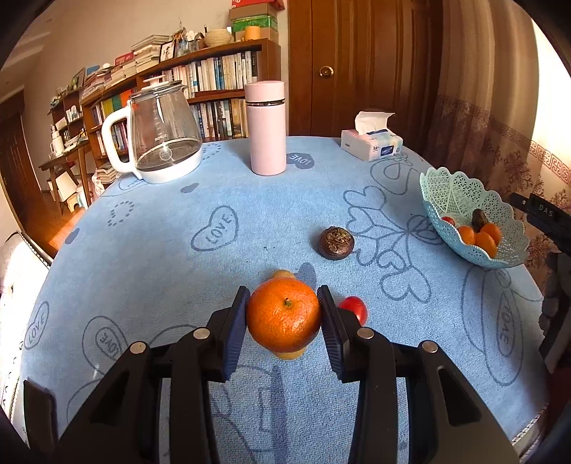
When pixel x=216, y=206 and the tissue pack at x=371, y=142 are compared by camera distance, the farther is the tissue pack at x=371, y=142.
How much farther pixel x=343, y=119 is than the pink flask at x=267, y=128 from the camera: 29.2 inches.
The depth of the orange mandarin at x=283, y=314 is 3.7 inches.
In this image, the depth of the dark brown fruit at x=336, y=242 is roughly 8.9 inches.
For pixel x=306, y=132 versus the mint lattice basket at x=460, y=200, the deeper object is pixel x=306, y=132.
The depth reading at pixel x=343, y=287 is 8.1 inches.
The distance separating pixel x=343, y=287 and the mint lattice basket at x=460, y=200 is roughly 11.6 inches.
